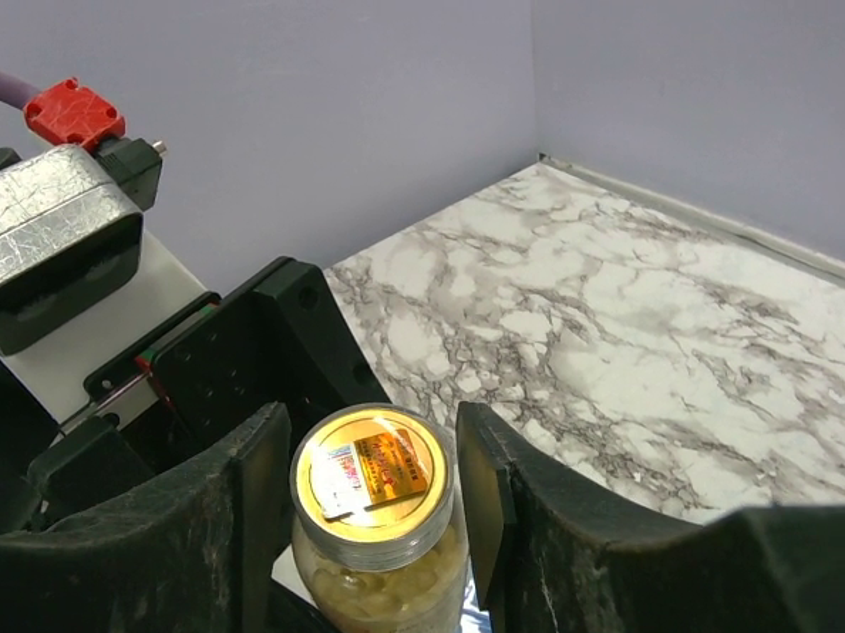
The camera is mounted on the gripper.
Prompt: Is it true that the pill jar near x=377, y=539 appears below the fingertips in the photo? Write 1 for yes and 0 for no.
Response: 1

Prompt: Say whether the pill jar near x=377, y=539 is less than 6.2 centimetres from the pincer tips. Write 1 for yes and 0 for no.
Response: 1

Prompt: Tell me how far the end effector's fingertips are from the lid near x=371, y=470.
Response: ~2.0 centimetres

